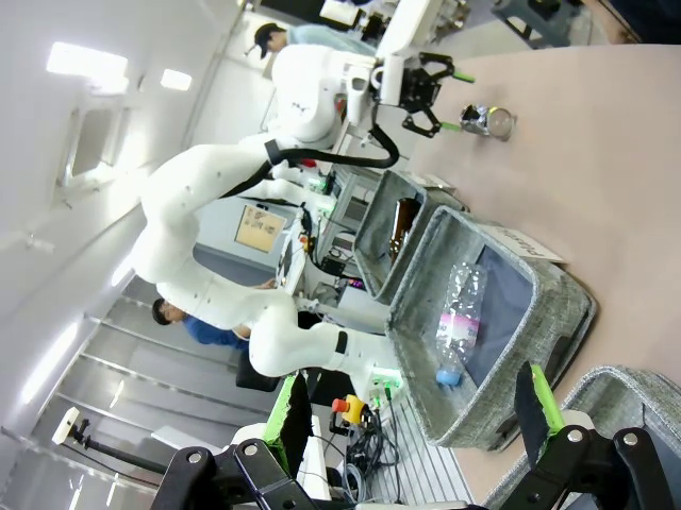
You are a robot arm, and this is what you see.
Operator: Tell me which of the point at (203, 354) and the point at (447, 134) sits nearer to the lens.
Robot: The point at (447, 134) is closest.
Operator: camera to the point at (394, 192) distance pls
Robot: Estimated at 0.8 meters.
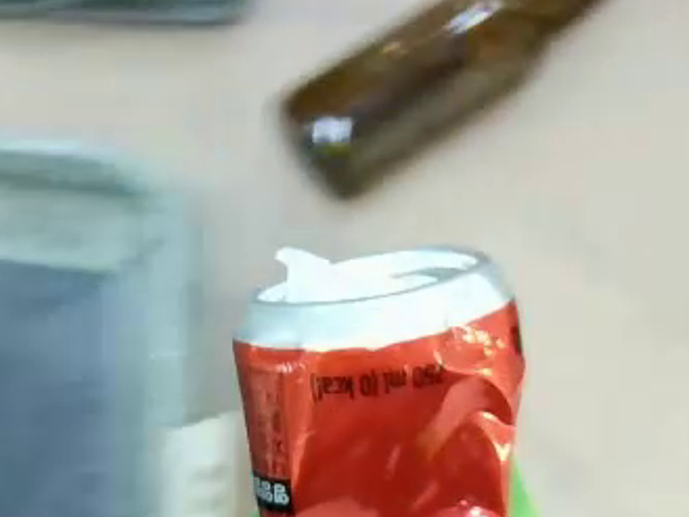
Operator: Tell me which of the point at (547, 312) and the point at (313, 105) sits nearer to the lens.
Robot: The point at (313, 105) is closest.
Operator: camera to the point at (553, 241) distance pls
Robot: Estimated at 0.4 meters.
